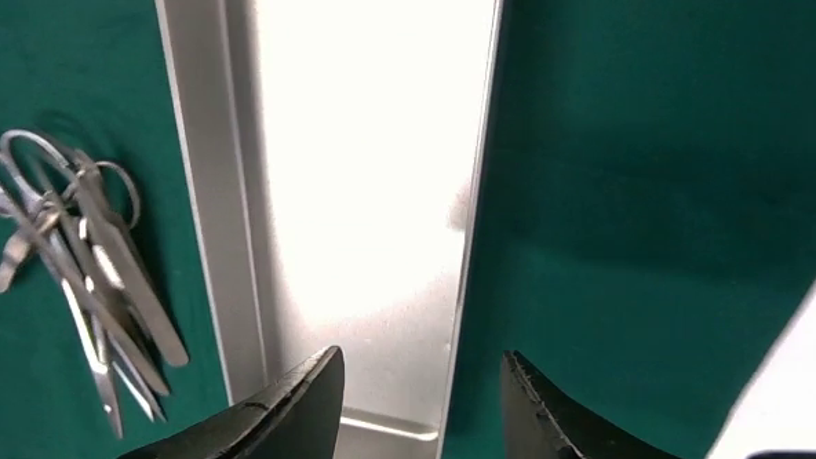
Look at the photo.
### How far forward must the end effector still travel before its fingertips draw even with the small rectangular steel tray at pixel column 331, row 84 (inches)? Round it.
3 in

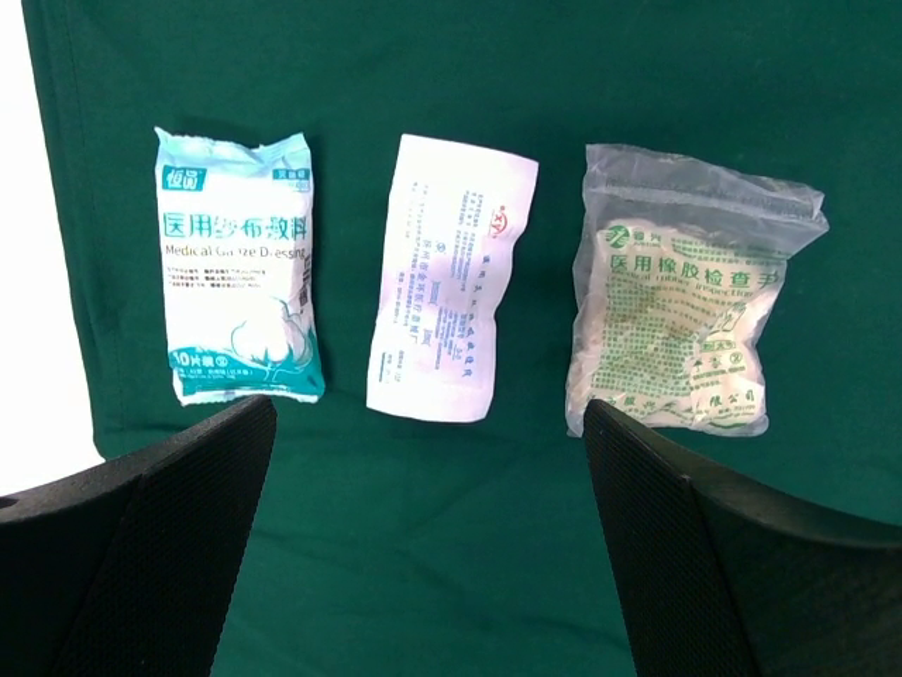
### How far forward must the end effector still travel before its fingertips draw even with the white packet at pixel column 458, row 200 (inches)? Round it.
4 in

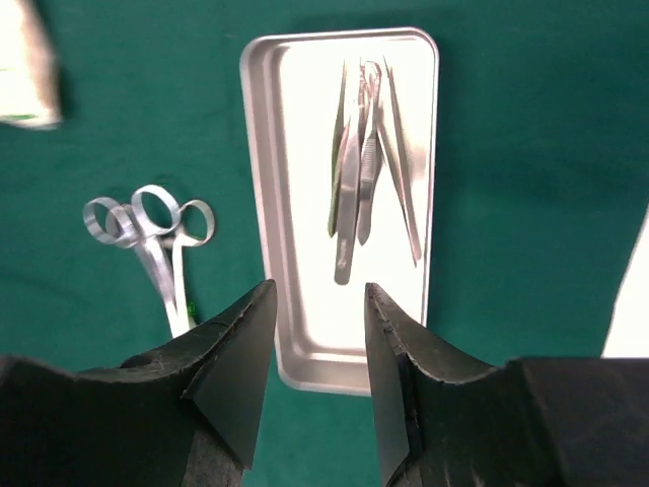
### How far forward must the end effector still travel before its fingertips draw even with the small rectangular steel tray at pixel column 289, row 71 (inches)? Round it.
5 in

